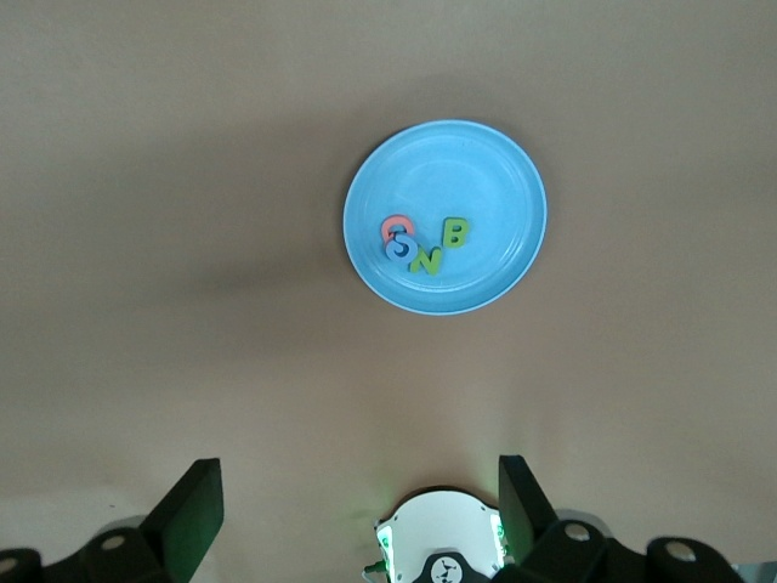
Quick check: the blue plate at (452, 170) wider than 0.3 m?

no

